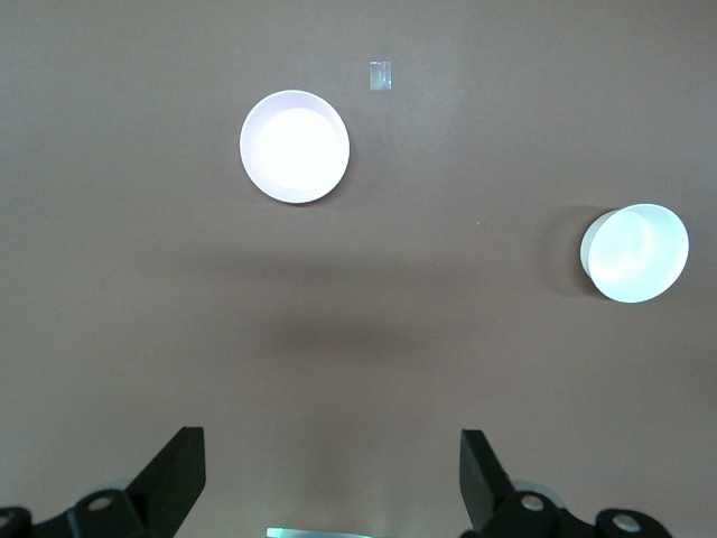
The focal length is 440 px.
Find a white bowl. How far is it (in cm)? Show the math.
Location: (634, 253)
Endpoints: (624, 209), (648, 299)
Size in the image = sqrt((648 - 624)^2 + (299 - 209)^2) = 93 px
Actual size: about 11.7 cm
Distance = focal length * actual size / size in the image = 440 * 11.7 / 93 = 55.4 cm
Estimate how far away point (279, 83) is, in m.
0.49
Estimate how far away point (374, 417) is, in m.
0.59
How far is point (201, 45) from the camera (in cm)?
48.1
